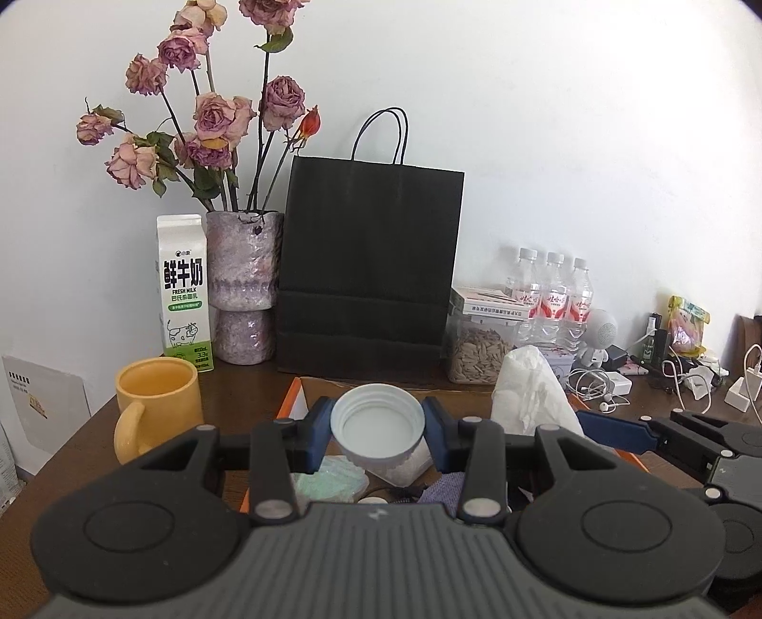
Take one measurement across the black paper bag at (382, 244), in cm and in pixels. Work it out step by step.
Physical span ≈ 24.7 cm
Endpoints: (284, 233), (454, 253)
Span in the image = √((454 - 284)² + (253 - 233)²) = 171 px
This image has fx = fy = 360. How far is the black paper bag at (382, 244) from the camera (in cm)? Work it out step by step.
Distance = focal length × physical span / span in the image = 360 × 24.7 / 171 = 52.0 cm
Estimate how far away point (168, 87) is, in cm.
49.0
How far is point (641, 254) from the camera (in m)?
0.639
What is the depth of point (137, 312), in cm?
61.1
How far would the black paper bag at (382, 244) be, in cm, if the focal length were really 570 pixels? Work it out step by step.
Distance = focal length × physical span / span in the image = 570 × 24.7 / 171 = 82.3 cm
